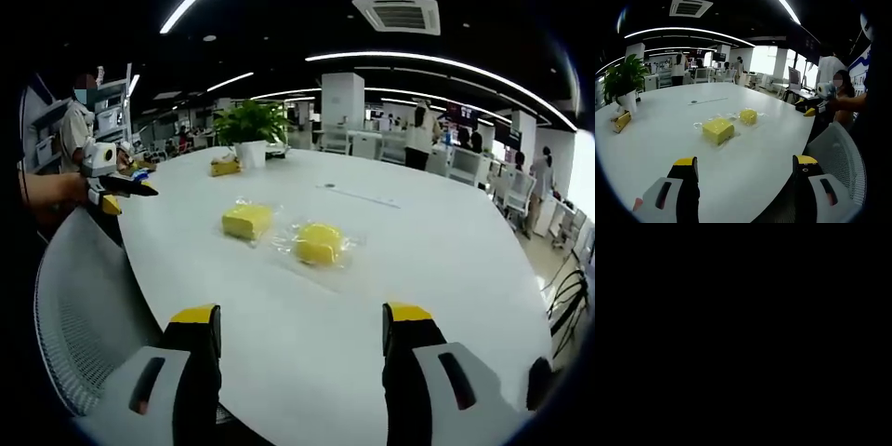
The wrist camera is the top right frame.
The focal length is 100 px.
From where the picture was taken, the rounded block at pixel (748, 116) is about 414 mm away.
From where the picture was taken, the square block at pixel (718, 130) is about 285 mm away.
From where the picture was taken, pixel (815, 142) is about 290 mm away.
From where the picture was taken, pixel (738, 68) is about 3465 mm away.
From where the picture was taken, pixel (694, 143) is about 264 mm away.
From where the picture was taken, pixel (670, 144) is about 225 mm away.
